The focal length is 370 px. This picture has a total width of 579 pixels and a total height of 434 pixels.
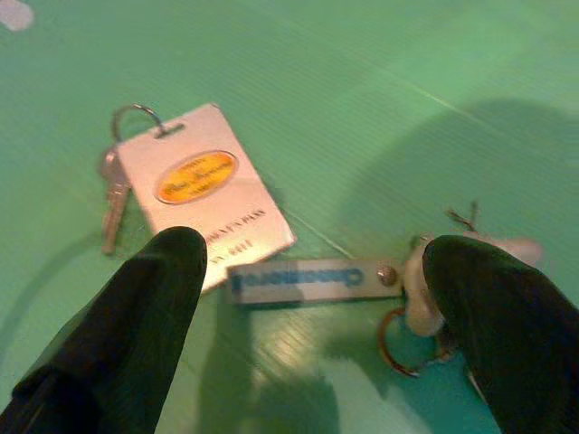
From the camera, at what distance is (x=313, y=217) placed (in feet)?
0.526

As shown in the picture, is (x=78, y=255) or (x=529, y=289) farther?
(x=78, y=255)

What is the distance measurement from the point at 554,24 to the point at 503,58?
3.2cm

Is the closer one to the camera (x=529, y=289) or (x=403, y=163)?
(x=529, y=289)

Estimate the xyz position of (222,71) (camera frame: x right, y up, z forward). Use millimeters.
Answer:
(-36, 80, 196)

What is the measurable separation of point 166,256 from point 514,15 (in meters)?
0.213

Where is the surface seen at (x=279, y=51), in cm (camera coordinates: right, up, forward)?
(-0.6, 9.2, 19.9)

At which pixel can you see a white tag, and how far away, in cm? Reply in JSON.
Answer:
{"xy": [204, 185], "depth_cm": 16.7}

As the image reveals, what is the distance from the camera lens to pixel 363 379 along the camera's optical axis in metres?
0.134

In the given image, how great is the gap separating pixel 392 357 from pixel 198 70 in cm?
17.0

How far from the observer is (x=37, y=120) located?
7.85 inches

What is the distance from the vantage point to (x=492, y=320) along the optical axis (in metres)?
0.073

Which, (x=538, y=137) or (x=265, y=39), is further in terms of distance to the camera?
(x=265, y=39)

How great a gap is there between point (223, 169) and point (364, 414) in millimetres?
115

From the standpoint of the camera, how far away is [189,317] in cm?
8.8

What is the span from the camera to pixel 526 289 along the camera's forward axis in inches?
2.67

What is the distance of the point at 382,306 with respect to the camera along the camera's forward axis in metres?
0.142

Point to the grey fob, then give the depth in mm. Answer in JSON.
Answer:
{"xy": [302, 276], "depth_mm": 143}

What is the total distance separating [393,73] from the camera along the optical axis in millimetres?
186
